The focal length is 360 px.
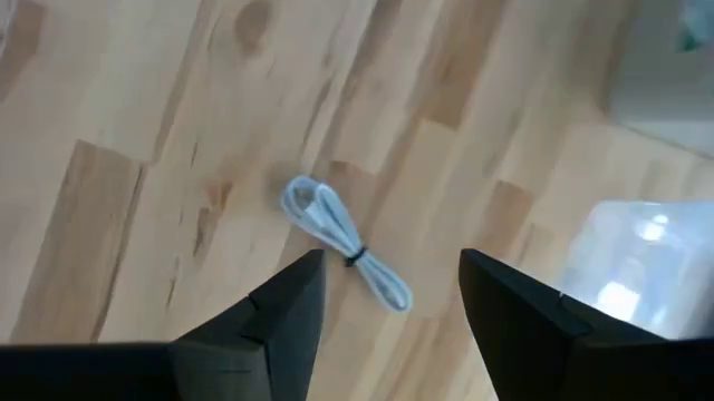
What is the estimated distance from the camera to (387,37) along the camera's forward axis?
23.9 centimetres

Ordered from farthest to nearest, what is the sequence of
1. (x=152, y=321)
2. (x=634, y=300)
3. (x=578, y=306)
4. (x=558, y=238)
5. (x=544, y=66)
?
(x=634, y=300)
(x=558, y=238)
(x=544, y=66)
(x=152, y=321)
(x=578, y=306)

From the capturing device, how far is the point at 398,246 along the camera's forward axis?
0.868ft

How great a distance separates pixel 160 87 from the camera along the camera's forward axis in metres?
0.213

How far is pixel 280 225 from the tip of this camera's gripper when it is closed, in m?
0.149

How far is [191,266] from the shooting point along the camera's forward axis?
233 millimetres

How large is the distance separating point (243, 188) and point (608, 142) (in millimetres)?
287

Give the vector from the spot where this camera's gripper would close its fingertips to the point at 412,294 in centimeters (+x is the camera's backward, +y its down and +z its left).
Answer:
(-16.4, 5.2, -2.6)

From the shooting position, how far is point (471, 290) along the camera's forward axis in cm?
9.5

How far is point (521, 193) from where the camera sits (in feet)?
0.924

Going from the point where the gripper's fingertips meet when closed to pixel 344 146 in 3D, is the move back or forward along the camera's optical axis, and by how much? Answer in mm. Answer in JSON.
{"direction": "forward", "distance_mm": 135}

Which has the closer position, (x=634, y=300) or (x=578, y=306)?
(x=578, y=306)

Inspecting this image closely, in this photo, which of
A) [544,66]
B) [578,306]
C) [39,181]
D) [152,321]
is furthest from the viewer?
[544,66]

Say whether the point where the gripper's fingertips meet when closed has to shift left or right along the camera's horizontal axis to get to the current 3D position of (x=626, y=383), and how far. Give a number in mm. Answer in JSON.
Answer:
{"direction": "right", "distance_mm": 24}

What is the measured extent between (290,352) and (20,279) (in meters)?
0.236

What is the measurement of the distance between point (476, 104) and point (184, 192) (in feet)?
0.682

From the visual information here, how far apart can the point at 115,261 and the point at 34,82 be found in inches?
4.31

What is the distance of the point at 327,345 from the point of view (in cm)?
26.4

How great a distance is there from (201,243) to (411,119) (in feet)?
0.534

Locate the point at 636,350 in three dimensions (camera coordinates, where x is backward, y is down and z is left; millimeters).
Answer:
(-46, 19, -35)

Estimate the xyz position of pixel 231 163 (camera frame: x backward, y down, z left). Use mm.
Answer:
(-229, -25, 84)

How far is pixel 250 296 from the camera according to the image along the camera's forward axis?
0.243ft

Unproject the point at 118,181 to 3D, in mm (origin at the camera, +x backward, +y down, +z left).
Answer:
(-215, -12, 147)

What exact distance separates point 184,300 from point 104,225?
0.067 metres

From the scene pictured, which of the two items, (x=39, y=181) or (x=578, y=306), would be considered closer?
(x=578, y=306)

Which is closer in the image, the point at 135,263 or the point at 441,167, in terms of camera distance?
the point at 135,263

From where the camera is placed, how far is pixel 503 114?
0.267 m
